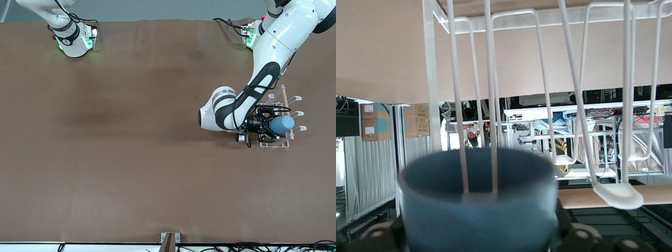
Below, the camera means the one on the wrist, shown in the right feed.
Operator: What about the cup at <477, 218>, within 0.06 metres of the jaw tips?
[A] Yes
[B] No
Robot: B
